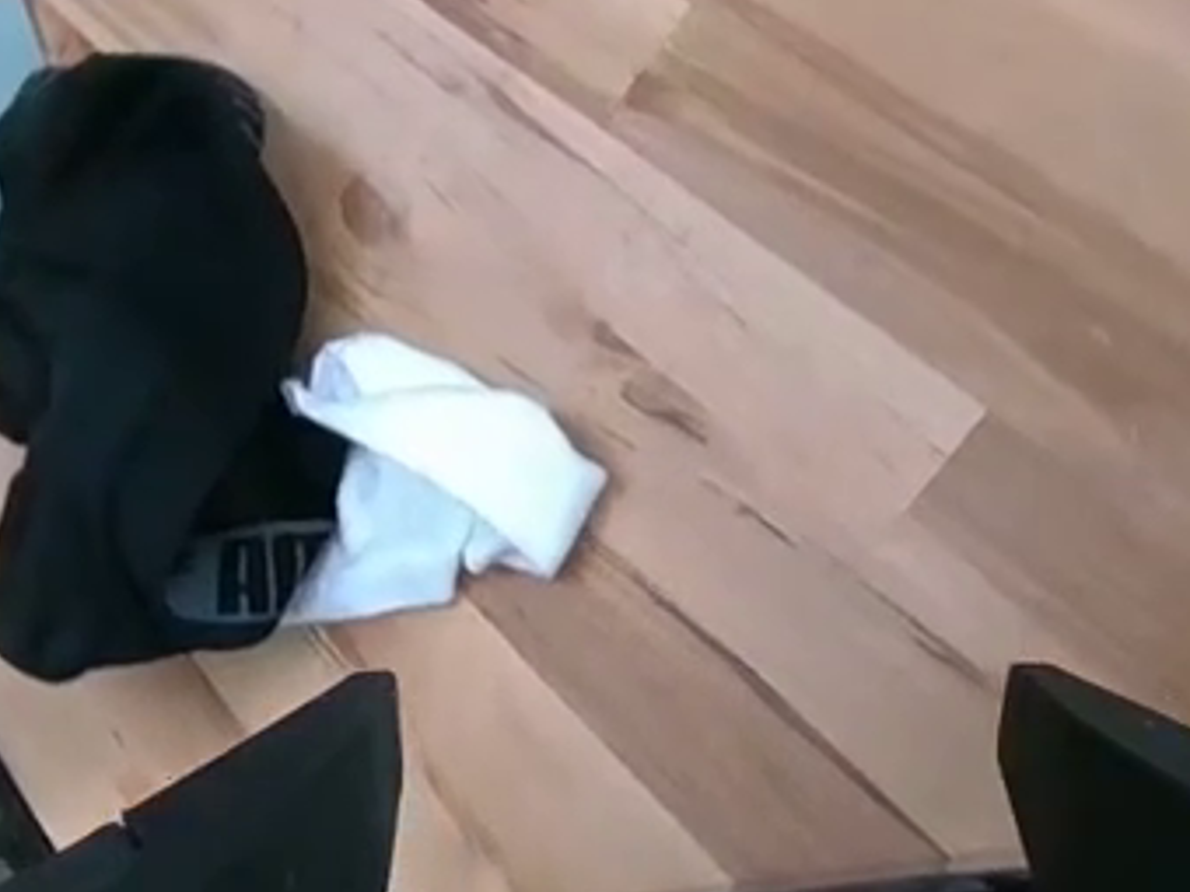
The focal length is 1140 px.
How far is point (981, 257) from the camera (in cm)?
28.5
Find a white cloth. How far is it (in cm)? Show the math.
Pixel: (470, 484)
Endpoints: (444, 362), (444, 599)
Apparent size = 599 − 362 = 237 px
Physical size ≈ 7.2 cm
Depth = focal length × physical size ÷ apparent size = 1140 × 7.2 ÷ 237 = 34.6 cm
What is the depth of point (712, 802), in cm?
30.1
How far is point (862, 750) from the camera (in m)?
0.28
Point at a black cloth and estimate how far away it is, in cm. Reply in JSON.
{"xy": [127, 285], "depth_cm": 36.3}
